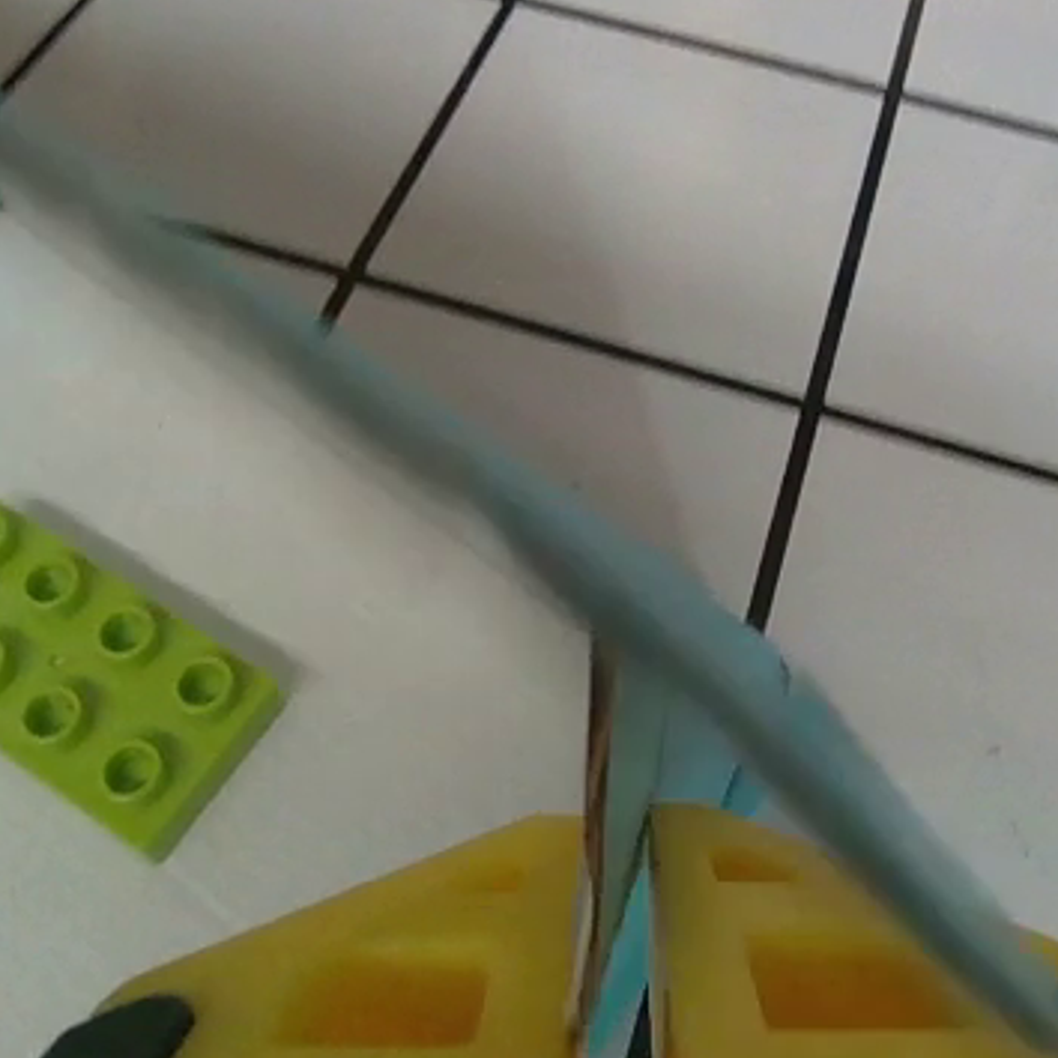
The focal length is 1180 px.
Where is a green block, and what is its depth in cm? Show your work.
Position in the image: (70, 670)
Endpoints: (6, 750), (127, 583)
Apparent size = √((127 − 6)² + (750 − 583)²) = 206 px
Real size ≈ 3.1 cm
Depth = focal length × real size / apparent size = 1180 × 3.1 / 206 = 17.8 cm
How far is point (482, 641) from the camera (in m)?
0.206
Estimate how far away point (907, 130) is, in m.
0.284
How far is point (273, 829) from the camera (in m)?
0.186
